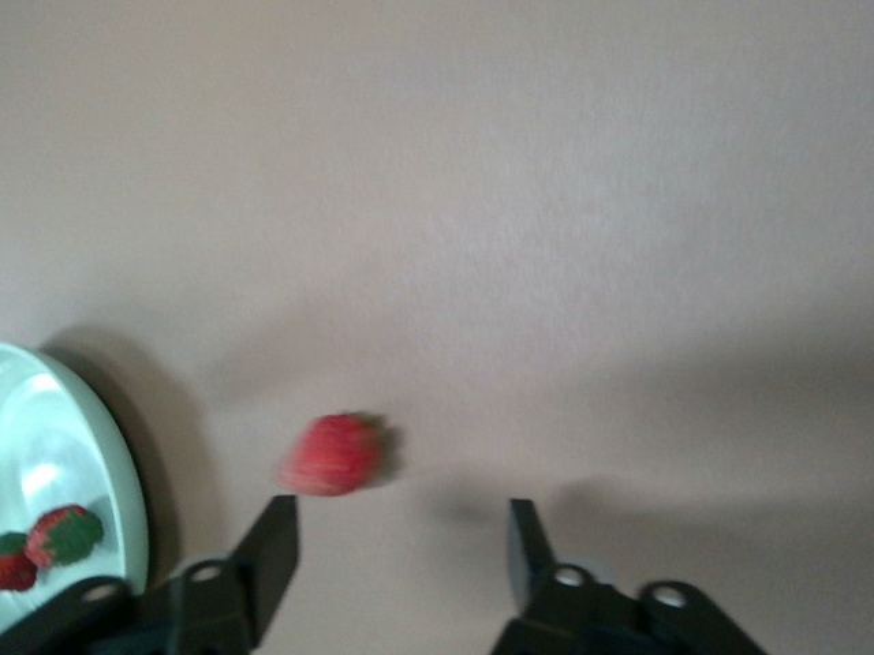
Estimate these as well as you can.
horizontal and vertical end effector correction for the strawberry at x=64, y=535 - 0.185 metres left, 0.061 metres down
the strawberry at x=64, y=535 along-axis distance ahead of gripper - 0.106 metres
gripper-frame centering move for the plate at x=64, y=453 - 0.201 metres left, 0.026 metres down
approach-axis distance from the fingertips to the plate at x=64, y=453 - 0.133 metres
